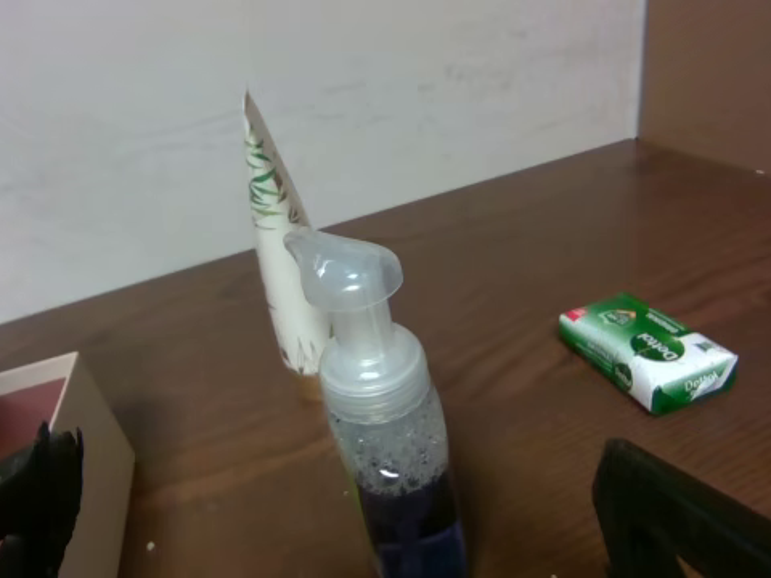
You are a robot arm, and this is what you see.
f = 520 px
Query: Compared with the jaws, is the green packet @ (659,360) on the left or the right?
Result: right
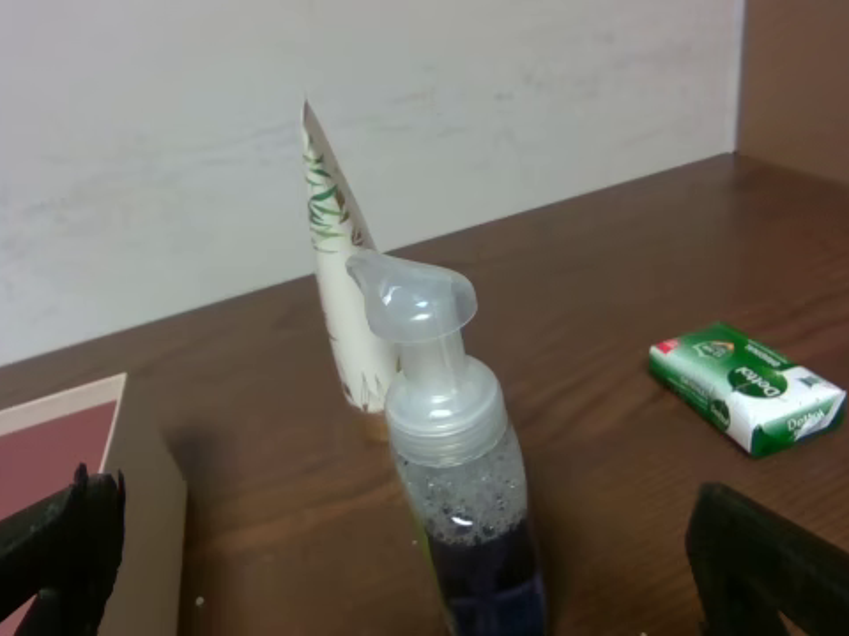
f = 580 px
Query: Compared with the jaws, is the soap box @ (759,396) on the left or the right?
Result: right
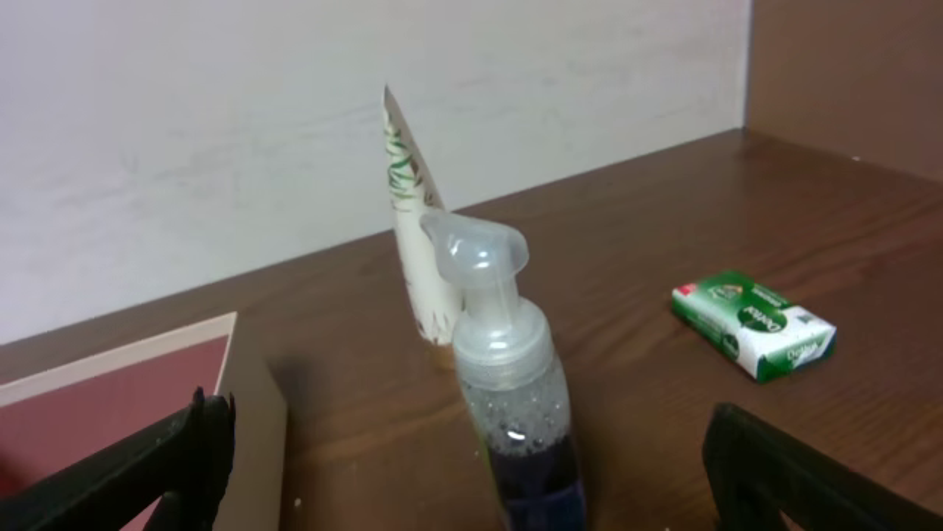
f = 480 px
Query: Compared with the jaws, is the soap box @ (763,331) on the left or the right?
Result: right
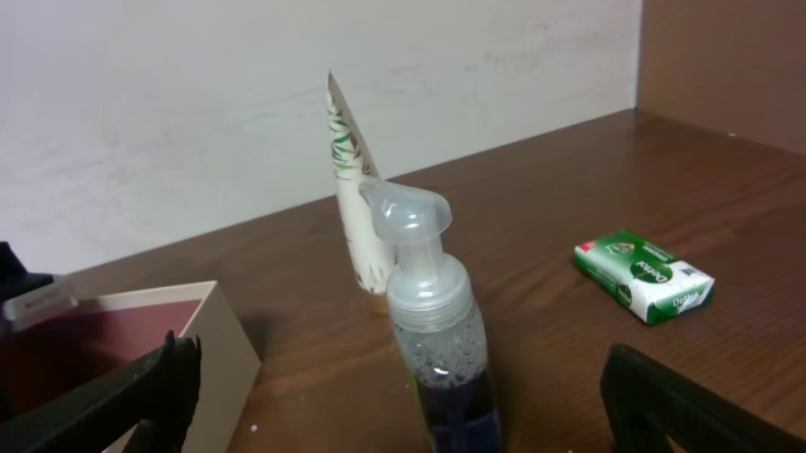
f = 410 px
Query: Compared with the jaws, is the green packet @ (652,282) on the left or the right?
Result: right
